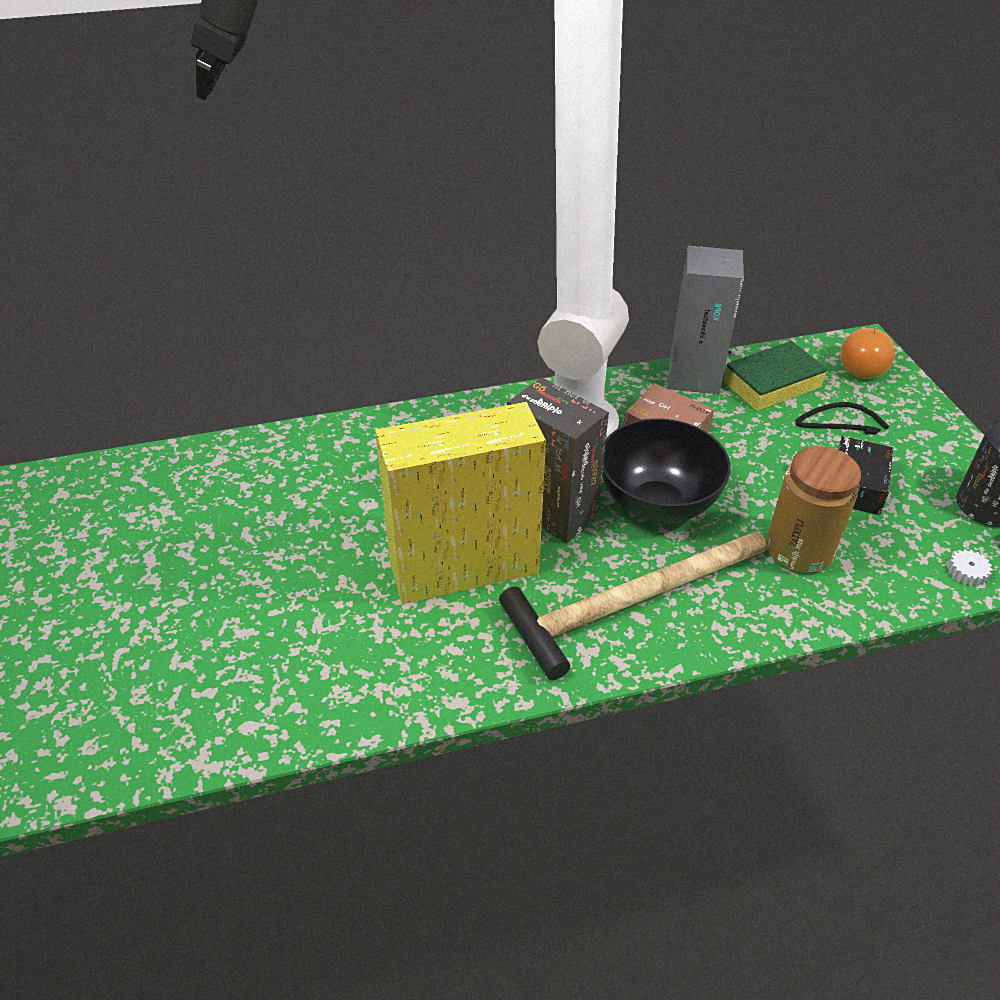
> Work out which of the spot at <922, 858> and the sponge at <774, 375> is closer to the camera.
The sponge at <774, 375>
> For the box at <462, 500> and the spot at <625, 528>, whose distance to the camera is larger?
The spot at <625, 528>
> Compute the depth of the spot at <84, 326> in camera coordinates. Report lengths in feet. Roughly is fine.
9 feet
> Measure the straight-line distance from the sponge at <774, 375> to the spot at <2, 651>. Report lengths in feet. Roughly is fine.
3 feet
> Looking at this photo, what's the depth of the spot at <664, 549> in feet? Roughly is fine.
4 feet
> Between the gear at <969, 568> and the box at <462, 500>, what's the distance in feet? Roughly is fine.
2 feet
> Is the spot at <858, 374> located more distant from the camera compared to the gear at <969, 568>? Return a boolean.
True
